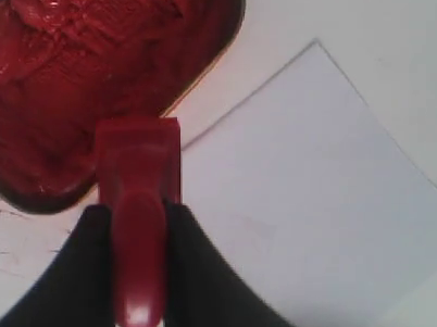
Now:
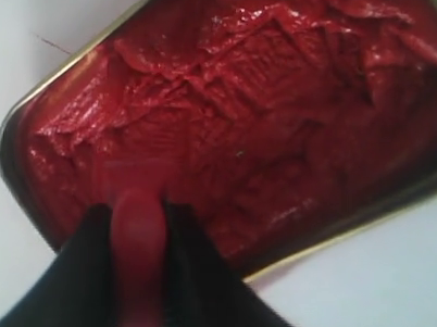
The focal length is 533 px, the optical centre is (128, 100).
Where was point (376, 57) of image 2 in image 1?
out of view
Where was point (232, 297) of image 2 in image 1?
on the gripper
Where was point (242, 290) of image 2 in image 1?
on the gripper
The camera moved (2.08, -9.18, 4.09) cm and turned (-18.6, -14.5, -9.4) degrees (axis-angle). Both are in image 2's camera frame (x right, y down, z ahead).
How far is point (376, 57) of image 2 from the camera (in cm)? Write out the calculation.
Match in image 1: out of view, so can't triangulate
Depth by eye ≈ 13.7 cm
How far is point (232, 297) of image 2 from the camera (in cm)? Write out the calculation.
Match in image 1: it moves with the camera, so can't triangulate
Depth by eye ≈ 8.0 cm
